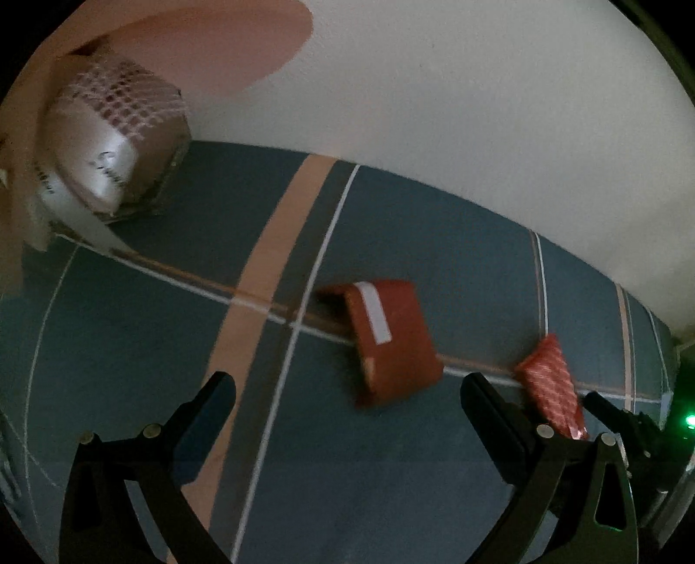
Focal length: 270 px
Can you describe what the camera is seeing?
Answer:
Several small items lie on a dark blue-grey cloth with tan and white stripes, next to a pale surface. Dark gripper fingers reach in from the bottom, and a blurry pinkish shape covers part of the top left corner.
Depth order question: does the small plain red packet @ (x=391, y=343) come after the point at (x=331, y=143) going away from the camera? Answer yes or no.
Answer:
No.
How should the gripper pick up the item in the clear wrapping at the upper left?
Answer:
Gently, from the sides, without squeezing hard.
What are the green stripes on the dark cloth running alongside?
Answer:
The stripes aren't green; they're tan and white.
